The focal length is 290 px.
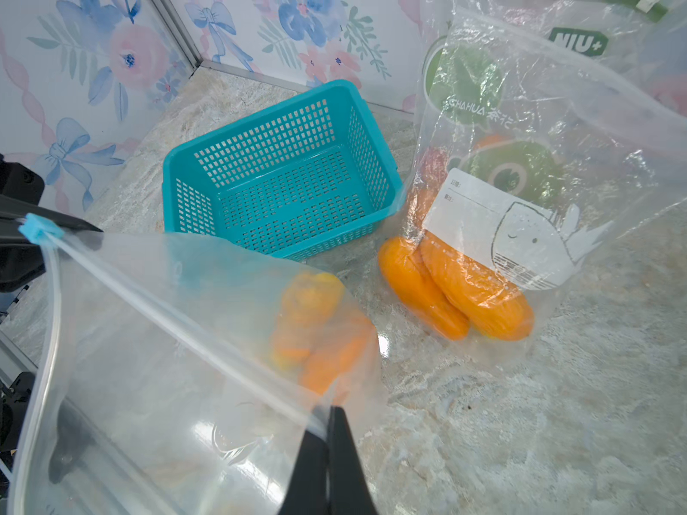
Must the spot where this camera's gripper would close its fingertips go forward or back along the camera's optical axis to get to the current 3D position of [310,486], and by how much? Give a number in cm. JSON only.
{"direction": "back", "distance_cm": 3.2}

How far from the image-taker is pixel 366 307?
0.463 meters

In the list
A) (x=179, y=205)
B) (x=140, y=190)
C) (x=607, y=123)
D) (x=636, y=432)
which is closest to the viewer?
(x=607, y=123)

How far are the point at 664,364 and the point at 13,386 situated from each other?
99.4 cm

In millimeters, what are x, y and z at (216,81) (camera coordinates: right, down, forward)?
(-317, -407, 701)

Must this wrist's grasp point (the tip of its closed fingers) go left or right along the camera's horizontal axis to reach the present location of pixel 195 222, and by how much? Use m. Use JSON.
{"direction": "left", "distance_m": 0.255}

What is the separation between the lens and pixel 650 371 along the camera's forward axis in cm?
38.4

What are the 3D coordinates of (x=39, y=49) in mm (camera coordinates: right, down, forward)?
(-571, -366, 518)

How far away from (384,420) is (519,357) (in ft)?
0.665

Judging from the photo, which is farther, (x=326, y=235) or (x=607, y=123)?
(x=326, y=235)

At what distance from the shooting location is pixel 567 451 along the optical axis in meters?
0.365

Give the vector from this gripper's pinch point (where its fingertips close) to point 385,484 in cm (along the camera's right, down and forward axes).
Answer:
(5.6, 22.4, 28.1)

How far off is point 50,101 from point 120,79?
0.490ft

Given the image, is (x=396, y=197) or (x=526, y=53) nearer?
(x=526, y=53)

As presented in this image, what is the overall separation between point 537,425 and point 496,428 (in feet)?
0.164

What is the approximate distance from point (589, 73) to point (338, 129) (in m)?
0.365

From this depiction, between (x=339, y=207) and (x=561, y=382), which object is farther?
(x=339, y=207)

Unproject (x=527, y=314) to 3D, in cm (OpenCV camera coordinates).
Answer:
(19.6, 5.7, 31.8)

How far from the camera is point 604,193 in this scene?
272mm

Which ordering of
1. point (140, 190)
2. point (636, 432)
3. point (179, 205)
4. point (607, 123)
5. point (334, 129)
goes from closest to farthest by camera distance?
point (607, 123) → point (636, 432) → point (179, 205) → point (334, 129) → point (140, 190)

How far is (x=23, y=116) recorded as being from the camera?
53.0 cm

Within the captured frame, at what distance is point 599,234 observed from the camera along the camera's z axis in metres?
0.273

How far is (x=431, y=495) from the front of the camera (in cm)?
36.6

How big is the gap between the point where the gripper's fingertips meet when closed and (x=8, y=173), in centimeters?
23.0

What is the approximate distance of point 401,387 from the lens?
0.414 meters

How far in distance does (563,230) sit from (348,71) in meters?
0.490

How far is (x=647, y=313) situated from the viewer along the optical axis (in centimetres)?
40.7
